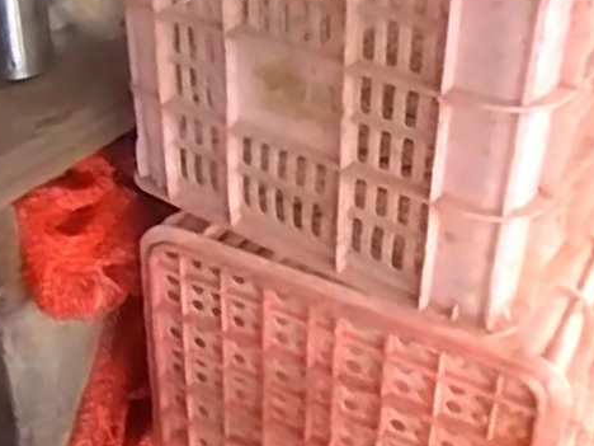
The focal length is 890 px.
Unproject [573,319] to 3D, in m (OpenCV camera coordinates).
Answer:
(0.192, 0.066, 0.679)

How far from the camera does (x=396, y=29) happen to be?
54.6 cm

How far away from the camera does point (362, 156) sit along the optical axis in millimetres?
606

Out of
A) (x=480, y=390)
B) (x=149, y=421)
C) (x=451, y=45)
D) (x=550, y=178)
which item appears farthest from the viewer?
(x=149, y=421)

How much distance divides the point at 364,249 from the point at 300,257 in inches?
2.34

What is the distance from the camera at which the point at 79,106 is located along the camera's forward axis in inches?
30.61

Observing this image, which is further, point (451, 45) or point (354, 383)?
point (354, 383)

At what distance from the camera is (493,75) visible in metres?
0.523

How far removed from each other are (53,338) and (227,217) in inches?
8.53

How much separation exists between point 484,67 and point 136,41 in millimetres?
265

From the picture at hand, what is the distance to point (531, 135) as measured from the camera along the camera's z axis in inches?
21.27

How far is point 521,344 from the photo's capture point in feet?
2.064

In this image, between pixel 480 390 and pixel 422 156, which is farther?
pixel 480 390

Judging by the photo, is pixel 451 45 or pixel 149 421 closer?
pixel 451 45

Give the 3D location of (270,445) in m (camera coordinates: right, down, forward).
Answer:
(-0.025, 0.190, 0.799)

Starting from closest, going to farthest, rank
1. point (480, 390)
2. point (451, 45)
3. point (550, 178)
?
point (451, 45)
point (550, 178)
point (480, 390)

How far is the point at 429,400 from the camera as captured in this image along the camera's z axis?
68.2 cm

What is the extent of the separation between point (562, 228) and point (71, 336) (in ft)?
1.414

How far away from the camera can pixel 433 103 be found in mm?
555

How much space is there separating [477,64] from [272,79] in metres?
0.153

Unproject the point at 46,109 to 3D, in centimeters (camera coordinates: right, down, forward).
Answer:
(-22.6, -10.1, 78.2)

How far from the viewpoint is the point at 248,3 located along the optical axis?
587mm

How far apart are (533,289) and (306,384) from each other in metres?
0.196
